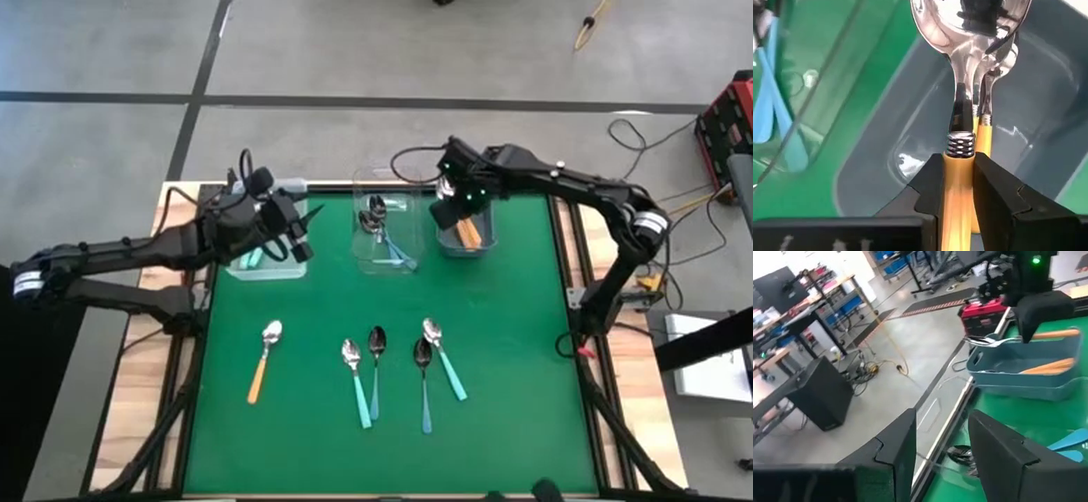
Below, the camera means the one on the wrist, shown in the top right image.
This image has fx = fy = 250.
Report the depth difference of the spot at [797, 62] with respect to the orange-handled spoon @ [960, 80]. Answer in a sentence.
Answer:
The offset in depth of the spot at [797, 62] relative to the orange-handled spoon @ [960, 80] is 13.7 cm.
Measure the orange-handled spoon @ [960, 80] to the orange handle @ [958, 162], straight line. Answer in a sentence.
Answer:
The distance separating the orange-handled spoon @ [960, 80] and the orange handle @ [958, 162] is roughly 3.1 cm.
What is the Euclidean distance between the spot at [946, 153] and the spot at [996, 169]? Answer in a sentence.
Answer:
The 3D distance between the spot at [946, 153] and the spot at [996, 169] comes to 2.1 cm.
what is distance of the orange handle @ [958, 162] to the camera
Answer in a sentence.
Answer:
Seen from the camera, the orange handle @ [958, 162] lies at a depth of 9.5 cm.
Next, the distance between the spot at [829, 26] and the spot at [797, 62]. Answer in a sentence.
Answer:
From the spot at [829, 26] to the spot at [797, 62] it is 4.3 cm.
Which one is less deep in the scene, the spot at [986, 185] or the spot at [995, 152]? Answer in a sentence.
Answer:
In the depth comparison of the spot at [986, 185] and the spot at [995, 152], the closer one is the spot at [986, 185].
